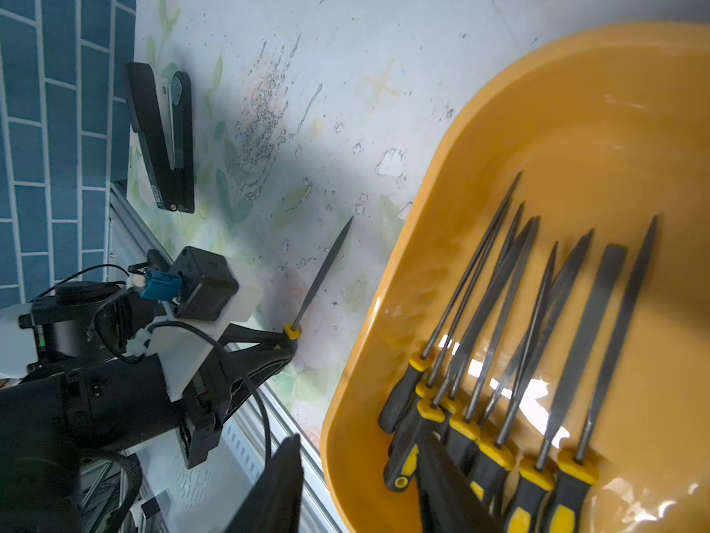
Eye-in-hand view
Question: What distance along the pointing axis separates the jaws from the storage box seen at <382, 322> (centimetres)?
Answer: That'd be 6.8 cm.

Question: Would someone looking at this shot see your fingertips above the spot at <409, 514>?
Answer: Yes.

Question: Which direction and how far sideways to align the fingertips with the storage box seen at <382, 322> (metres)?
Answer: Roughly 0.016 m right.

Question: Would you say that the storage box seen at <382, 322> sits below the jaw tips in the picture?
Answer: No.

